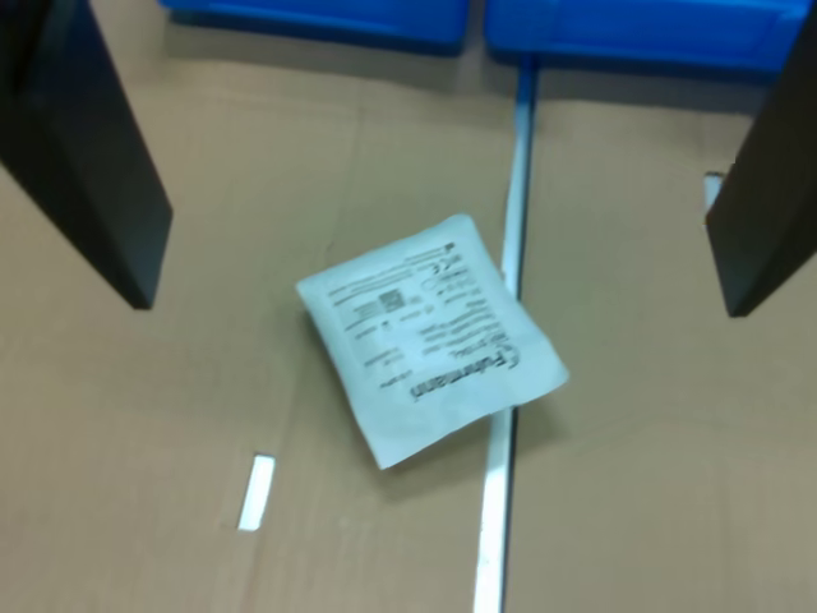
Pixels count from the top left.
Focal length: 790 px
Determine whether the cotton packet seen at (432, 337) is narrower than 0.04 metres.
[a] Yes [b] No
b
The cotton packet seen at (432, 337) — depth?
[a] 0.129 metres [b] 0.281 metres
b
